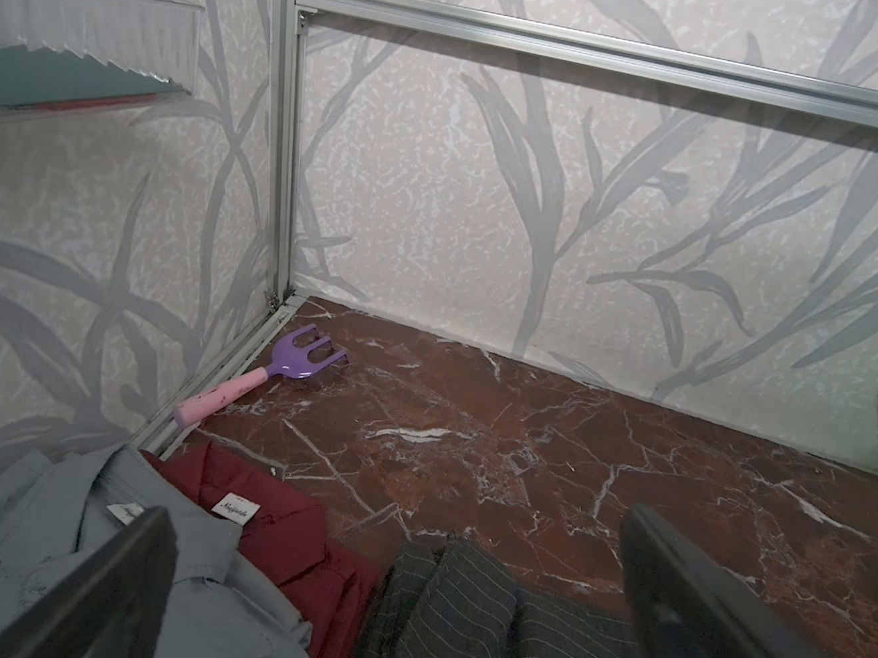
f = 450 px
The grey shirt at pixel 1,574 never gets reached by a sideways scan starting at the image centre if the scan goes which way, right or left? right
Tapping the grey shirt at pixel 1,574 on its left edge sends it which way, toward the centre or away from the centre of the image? toward the centre
